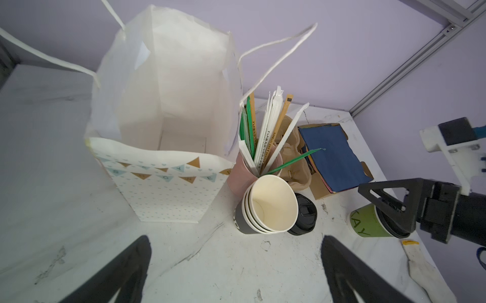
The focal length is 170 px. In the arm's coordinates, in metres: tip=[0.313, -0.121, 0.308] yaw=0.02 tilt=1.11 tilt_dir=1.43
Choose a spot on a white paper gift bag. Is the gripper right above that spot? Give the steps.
White paper gift bag: at (169, 98)
Going straight down, the gripper lands at: (191, 268)
Gap right in the image: about -0.098 m
Gap up in the image: about 0.271 m
Image right, in the arm's axes = (cos(yaw), sin(yaw)) = (cos(0.02), sin(0.02)) = (1.000, 0.020)
Image up, in the arm's axes = (-sin(yaw), cos(yaw)) = (-0.020, 1.000)
Move = gap right * image right + gap up * image up = -0.098 * (1.000, 0.020) + 0.271 * (-0.020, 1.000) = (-0.103, 0.269) m
Target = tip + move = (0.313, -0.121) + (-0.103, 0.269) = (0.210, 0.148) m
Length of the move = sqrt((-0.103)^2 + 0.269^2) = 0.288 m
Lined up (within 0.02 m)? 0.288 >= 0.02, so no
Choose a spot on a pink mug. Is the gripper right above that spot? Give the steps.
Pink mug: at (242, 178)
Going straight down, the gripper lands at: (191, 268)
Gap right in the image: about 0.075 m
Gap up in the image: about 0.149 m
Image right, in the arm's axes = (cos(yaw), sin(yaw)) = (cos(0.02), sin(0.02)) = (1.000, 0.020)
Image up, in the arm's axes = (-sin(yaw), cos(yaw)) = (-0.020, 1.000)
Move = gap right * image right + gap up * image up = 0.075 * (1.000, 0.020) + 0.149 * (-0.020, 1.000) = (0.072, 0.150) m
Target = tip + move = (0.313, -0.121) + (0.072, 0.150) = (0.385, 0.029) m
Length of the move = sqrt(0.072^2 + 0.150^2) = 0.166 m
Lined up (within 0.02 m)? 0.166 >= 0.02, so no
